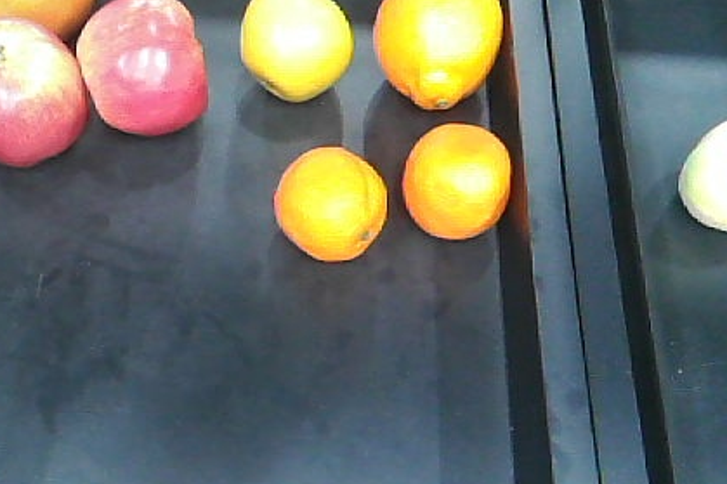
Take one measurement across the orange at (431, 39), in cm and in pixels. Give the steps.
True span ≈ 9.1 cm
Edges: (373, 39), (500, 39)
Span in the image = 500 - 373 = 127 px
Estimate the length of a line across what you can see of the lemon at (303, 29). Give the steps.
True span ≈ 7.5 cm
Edges: (256, 77), (332, 1)
Span in the image = √((332 - 256)² + (77 - 1)²) = 107 px
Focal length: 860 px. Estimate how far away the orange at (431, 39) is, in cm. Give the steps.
Depth = focal length · true span / span in the image = 860 · 9.1 / 127 = 61.6 cm
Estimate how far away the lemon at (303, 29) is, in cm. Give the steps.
Depth = focal length · true span / span in the image = 860 · 7.5 / 107 = 60.3 cm
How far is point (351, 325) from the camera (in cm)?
57.7
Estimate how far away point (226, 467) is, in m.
0.528
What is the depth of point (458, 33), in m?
0.603
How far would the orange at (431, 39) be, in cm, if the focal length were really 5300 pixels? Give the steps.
Depth = focal length · true span / span in the image = 5300 · 9.1 / 127 = 379.8 cm
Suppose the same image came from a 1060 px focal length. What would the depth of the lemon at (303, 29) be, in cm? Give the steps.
Depth = focal length · true span / span in the image = 1060 · 7.5 / 107 = 74.3 cm
